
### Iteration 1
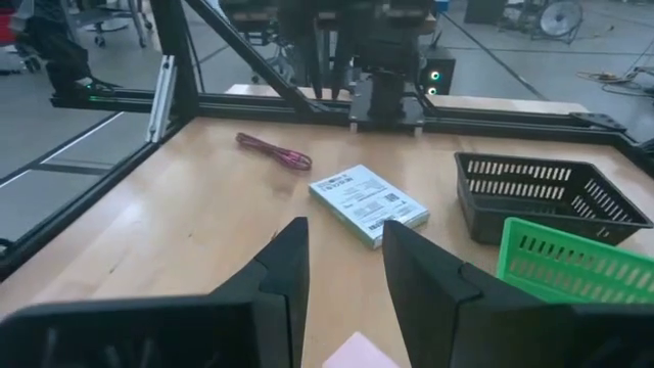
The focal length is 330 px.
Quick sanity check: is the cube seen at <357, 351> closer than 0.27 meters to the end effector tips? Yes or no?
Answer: yes

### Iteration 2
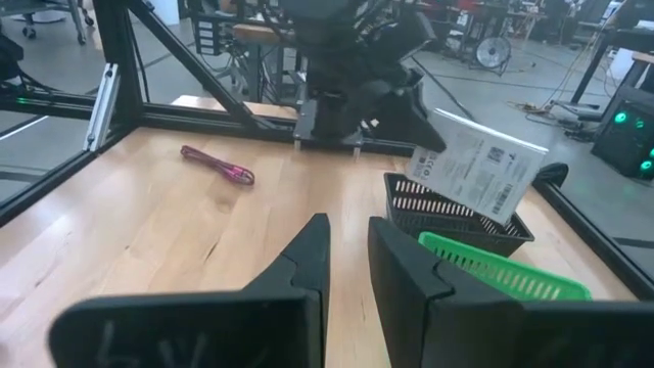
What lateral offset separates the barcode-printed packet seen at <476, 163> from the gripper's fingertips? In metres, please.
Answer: right by 0.150
